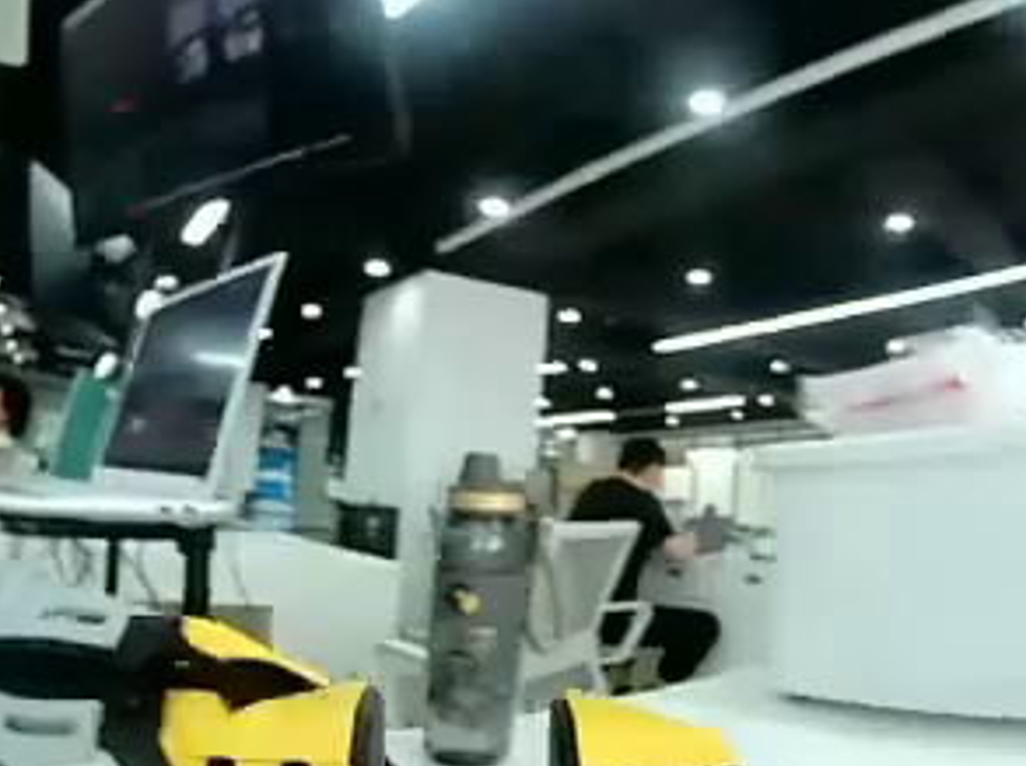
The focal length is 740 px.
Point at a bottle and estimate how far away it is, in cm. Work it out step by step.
Location: (484, 543)
Opposite edges: (433, 606), (527, 613)
Size in the image = √((527 − 433)² + (613 − 606)²) = 94 px
Actual size ≈ 7.2 cm
Distance from the camera = focal length × actual size / size in the image = 740 × 7.2 / 94 = 56.7 cm
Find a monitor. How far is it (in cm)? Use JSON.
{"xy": [187, 379], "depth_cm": 75.8}
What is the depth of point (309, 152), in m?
0.71
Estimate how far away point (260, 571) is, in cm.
208.9
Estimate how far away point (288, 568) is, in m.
2.12
